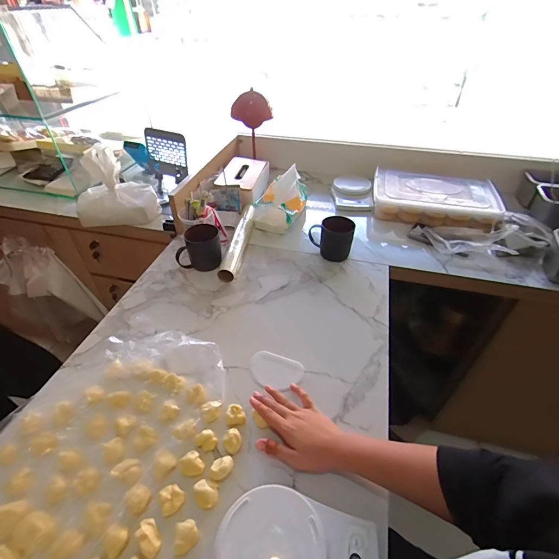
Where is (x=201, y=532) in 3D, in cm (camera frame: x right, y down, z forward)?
(-10.1, 32.8, 41.6)

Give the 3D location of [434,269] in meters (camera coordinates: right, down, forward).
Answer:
(0.386, -0.025, 0.796)

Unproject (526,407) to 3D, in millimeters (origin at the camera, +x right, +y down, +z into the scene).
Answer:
(767, 398, 997)

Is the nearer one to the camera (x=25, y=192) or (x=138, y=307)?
(x=138, y=307)

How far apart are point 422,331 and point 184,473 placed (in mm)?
879

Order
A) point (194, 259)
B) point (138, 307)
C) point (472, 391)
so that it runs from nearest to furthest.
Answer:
point (138, 307)
point (194, 259)
point (472, 391)

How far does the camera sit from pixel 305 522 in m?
0.393

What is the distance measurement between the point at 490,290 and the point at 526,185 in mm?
434

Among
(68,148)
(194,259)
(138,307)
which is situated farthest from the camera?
(68,148)

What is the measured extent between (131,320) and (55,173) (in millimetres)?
781

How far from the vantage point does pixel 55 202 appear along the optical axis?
1027mm

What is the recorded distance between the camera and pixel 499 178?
101.1 cm

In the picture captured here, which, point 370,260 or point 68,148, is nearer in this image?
point 370,260

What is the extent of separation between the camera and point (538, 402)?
0.971 meters

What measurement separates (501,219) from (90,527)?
1049 millimetres

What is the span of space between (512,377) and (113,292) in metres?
1.342

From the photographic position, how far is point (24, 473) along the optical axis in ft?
1.476

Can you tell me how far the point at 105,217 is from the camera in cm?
92.0

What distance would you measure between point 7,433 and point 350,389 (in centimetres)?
55.3

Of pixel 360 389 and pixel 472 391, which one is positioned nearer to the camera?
pixel 360 389

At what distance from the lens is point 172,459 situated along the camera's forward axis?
18.73 inches

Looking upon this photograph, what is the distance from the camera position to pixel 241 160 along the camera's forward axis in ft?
3.779

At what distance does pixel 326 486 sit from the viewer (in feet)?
1.508
